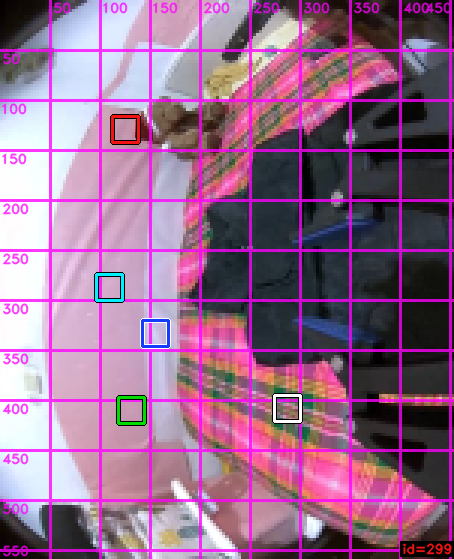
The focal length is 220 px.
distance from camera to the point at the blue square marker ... 84cm.
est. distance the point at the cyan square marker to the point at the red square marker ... 83cm.
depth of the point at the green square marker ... 71cm.
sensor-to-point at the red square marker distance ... 80cm.
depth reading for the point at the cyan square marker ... 75cm.
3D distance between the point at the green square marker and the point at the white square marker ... 71cm.
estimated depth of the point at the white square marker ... 39cm.
